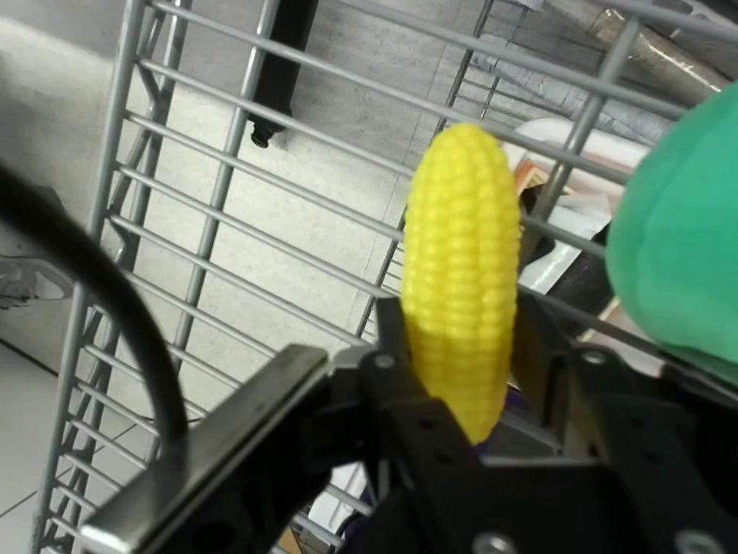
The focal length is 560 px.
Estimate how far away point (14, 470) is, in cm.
103.7
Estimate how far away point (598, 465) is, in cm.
9.0
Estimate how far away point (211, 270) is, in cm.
20.8
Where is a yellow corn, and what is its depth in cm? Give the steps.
Location: (461, 231)
Opposite edges: (403, 280), (515, 286)
Span in the image = √((515 − 403)² + (286 − 280)²) = 112 px
Actual span ≈ 3.1 cm
Distance = focal length × actual span ÷ span in the image = 560 × 3.1 ÷ 112 = 15.5 cm
